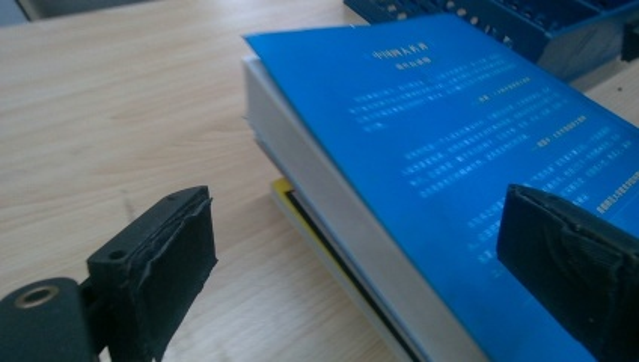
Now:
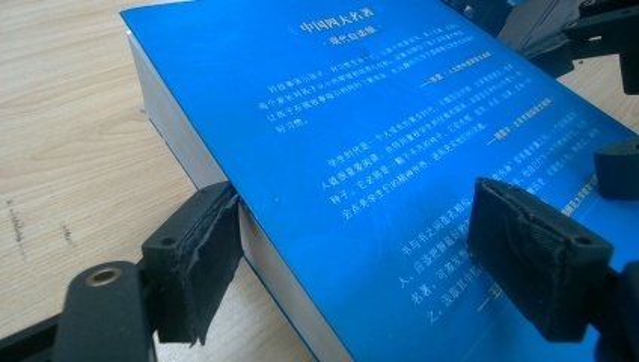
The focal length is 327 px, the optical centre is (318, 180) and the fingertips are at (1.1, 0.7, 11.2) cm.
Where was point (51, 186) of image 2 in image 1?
[154, 180]
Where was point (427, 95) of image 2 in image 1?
[477, 111]
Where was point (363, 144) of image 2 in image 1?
[430, 144]
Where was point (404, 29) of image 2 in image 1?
[455, 60]
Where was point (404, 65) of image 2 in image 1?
[456, 88]
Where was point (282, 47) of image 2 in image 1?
[360, 70]
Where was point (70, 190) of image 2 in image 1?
[168, 185]
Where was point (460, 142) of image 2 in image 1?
[508, 148]
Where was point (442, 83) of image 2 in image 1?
[489, 102]
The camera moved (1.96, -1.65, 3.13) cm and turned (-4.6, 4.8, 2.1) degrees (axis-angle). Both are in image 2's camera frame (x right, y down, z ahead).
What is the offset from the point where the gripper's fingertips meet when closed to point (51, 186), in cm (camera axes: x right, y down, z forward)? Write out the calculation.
Same point in image 1: (154, 180)
Lens distortion: small
Corrected for the turn = (154, 180) rotated by (4.6, -4.8, -2.1) degrees = (117, 160)
Shift in x = 117 - 51 = 66 px
Pixels from centre = 117 - 318 = -201 px
Depth = (focal length * move right - pixels from centre * move ahead) / shift = (327 * 1.96 - (-201) * 3.13) / 66 = (640.92 - (-629.13)) / 66 = 1270.05 / 66 = 19.2 cm
Right of the camera = (x - centre x) * depth / focal length = (51 - 318) * 19.2 / 327 = -15.7 cm
Down from the camera = (y - centre y) * depth / focal length = (186 - 180) * 19.2 / 327 = 0.4 cm
From the fingertips = (right, down, depth) - fingertips = (-15.7, 0.4, 19.2) - (1.1, 0.7, 11.2) = (-16.8, -0.3, 8.0) cm
Between the fingers? no
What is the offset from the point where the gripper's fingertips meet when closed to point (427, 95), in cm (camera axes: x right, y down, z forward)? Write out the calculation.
Same point in image 1: (477, 111)
Lens distortion: small, but there's too little parallax to triangulate reliably
Depth ≈ 13.0 cm
Right of the camera = (x - centre x) * depth / focal length = (427 - 318) * 13.0 / 327 = 4.3 cm
Down from the camera = (y - centre y) * depth / focal length = (95 - 180) * 13.0 / 327 = -3.4 cm
From the fingertips = (right, down, depth) - fingertips = (4.3, -3.4, 13.0) - (1.1, 0.7, 11.2) = (3.2, -4.1, 1.8) cm
Between the fingers? no
